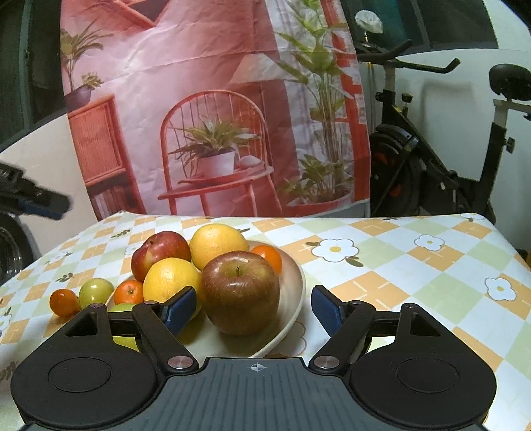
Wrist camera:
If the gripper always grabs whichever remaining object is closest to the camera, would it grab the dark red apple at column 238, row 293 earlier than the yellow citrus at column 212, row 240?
Yes
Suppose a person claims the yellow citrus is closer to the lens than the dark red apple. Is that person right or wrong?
Wrong
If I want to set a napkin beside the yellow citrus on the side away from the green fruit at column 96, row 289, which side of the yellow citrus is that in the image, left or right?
Right
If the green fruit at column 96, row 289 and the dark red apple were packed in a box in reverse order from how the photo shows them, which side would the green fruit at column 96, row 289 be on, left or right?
Right
